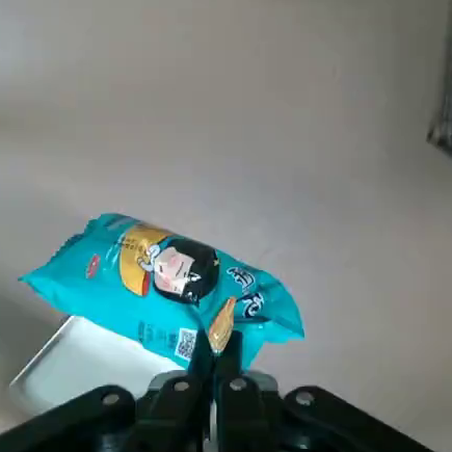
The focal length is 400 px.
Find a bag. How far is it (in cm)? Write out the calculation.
Location: (153, 285)
Edges: (63, 246), (274, 341)
Span in the image = √((274 - 63)² + (341 - 246)²) = 231 px
Real span ≈ 9.3 cm
Distance from the camera = focal length × real span / span in the image = 400 × 9.3 / 231 = 16.1 cm
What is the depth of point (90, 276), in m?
0.15
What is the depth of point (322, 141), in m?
0.38
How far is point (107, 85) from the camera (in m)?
0.38
